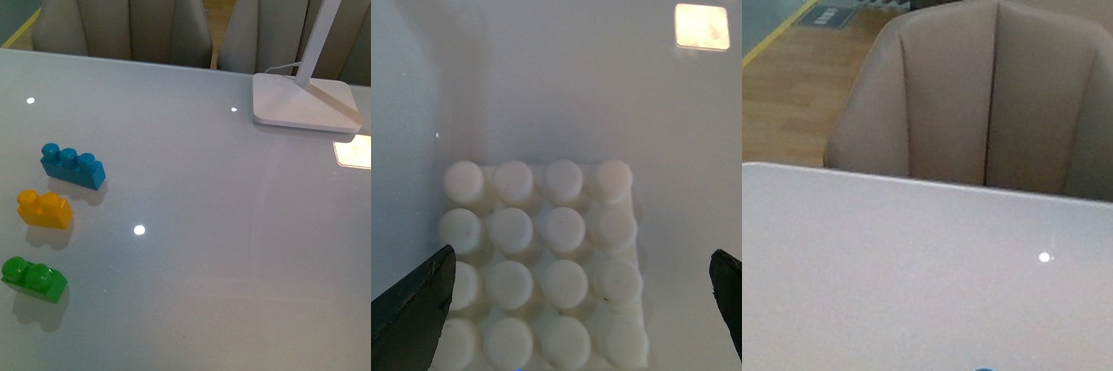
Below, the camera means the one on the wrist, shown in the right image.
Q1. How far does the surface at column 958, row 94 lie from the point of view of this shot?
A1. 856 mm

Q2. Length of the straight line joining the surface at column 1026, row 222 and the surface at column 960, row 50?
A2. 245 mm

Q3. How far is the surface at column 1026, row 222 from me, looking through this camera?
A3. 788 mm

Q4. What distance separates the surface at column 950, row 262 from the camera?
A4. 700 mm

